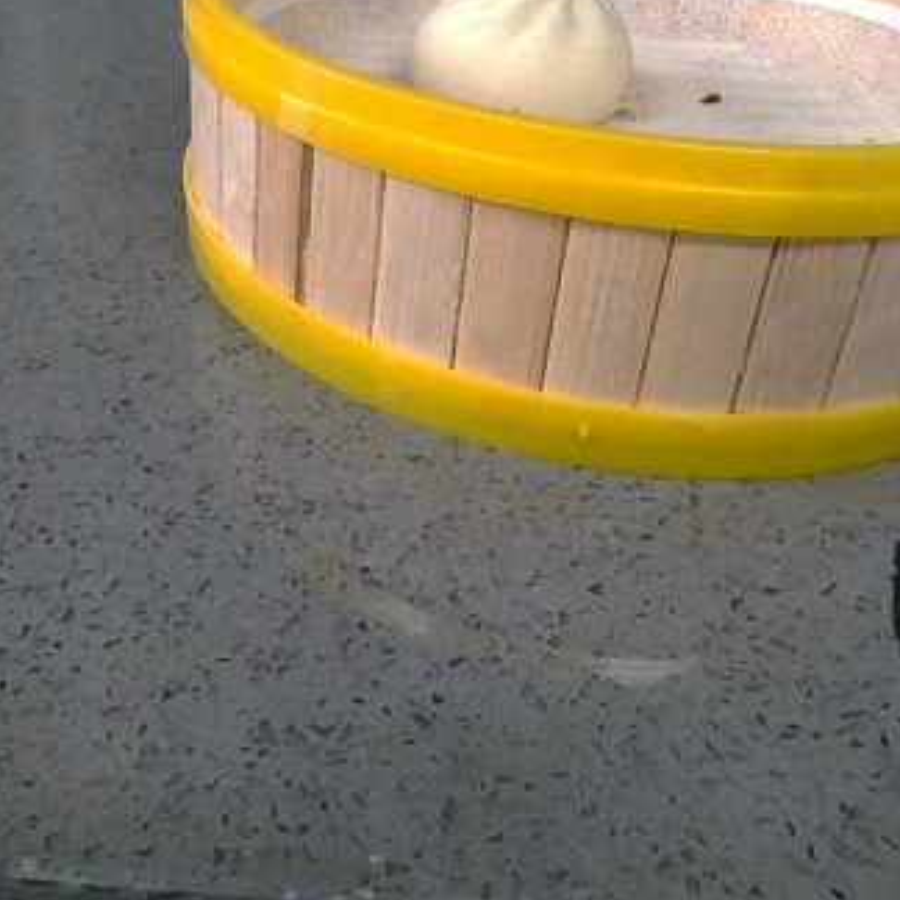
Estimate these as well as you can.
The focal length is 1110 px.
gap fingertips the basket seen at [662, 254]: 0.109 m
